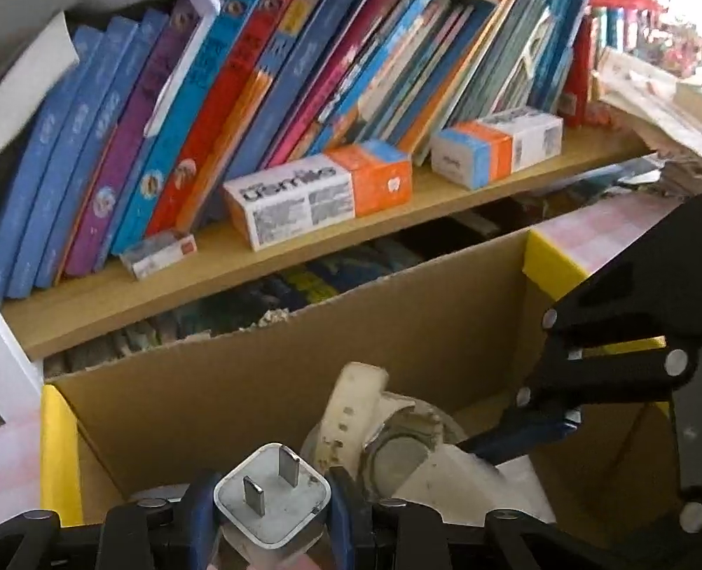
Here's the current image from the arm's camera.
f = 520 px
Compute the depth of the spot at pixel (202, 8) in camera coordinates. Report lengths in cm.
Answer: about 29.2 centimetres
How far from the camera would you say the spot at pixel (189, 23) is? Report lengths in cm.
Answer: about 33.6 centimetres
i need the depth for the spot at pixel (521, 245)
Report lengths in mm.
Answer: about 250 millimetres
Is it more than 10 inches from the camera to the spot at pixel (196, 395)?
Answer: no
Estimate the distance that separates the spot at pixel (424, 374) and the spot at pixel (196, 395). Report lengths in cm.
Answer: about 11.8 centimetres
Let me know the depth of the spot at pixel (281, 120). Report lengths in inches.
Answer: about 16.2 inches
